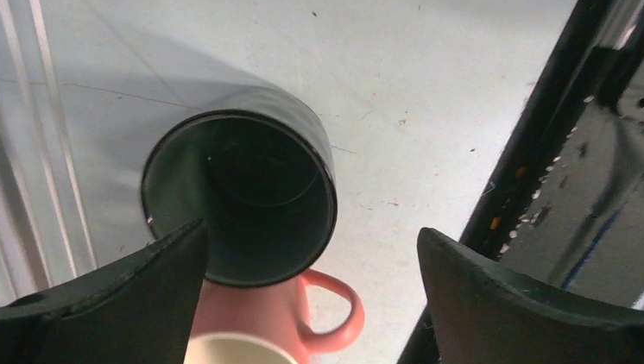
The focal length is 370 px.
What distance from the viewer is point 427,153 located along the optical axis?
9.81 inches

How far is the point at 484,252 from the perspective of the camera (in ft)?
0.922

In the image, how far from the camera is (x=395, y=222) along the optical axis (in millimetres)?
270

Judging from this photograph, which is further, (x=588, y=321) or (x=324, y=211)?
(x=324, y=211)

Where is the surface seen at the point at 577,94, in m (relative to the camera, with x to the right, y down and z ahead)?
(0.162, -0.056, 0.237)

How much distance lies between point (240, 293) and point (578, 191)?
9.23 inches

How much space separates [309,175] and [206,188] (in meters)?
0.068

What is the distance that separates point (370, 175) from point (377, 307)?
117 millimetres

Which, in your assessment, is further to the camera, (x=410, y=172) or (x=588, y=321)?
(x=410, y=172)

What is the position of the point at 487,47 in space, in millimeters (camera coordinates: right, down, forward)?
(98, -80, 223)

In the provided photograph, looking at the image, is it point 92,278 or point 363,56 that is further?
point 363,56

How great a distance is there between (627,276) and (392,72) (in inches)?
9.36

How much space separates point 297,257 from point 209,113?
0.083 meters

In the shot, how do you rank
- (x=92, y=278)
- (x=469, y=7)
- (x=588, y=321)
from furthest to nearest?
(x=469, y=7) → (x=92, y=278) → (x=588, y=321)

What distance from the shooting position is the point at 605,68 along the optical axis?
8.93 inches

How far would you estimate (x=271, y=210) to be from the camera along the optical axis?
26.0 cm

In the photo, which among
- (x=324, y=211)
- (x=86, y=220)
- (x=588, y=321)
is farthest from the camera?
(x=86, y=220)

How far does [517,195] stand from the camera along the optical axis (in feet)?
0.860

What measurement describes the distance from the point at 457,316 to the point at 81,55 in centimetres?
25.2

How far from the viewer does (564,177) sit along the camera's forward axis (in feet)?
0.827

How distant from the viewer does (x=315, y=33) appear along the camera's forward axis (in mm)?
221

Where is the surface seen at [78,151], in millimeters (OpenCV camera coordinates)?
(-167, -21, 251)

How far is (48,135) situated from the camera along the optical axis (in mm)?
247
